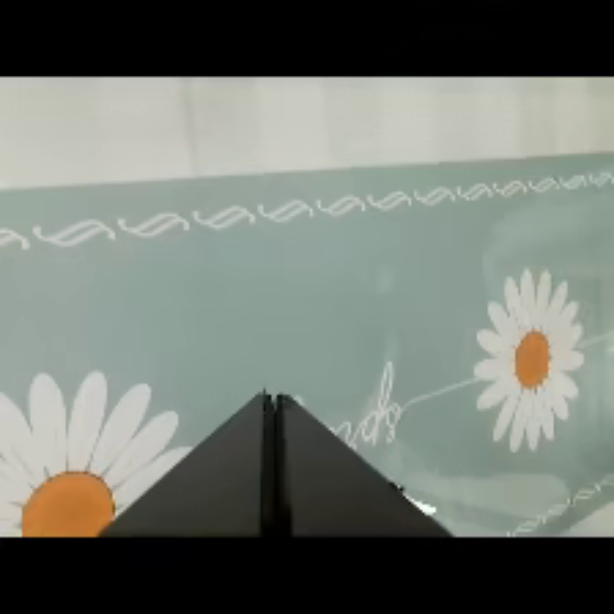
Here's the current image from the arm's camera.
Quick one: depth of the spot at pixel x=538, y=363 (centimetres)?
43.8 cm
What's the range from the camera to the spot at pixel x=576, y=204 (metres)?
0.451 m
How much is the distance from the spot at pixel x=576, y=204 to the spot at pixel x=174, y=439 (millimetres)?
323 mm
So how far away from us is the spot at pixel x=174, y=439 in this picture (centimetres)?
29.1 cm
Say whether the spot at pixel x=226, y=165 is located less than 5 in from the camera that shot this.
No
